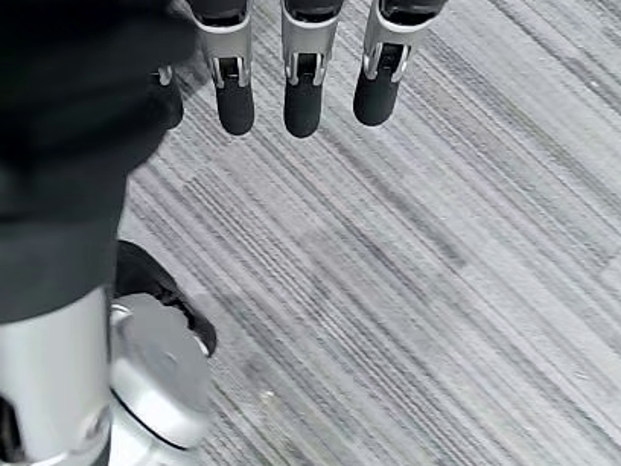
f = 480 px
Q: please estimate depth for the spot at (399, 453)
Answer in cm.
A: 53.4cm.
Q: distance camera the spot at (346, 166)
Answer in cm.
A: 60.8cm.
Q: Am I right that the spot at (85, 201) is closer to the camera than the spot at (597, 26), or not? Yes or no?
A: Yes.
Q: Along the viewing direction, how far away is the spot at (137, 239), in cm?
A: 55.5cm.
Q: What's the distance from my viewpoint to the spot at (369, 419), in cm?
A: 53.7cm.
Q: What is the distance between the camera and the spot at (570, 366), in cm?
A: 58.3cm.
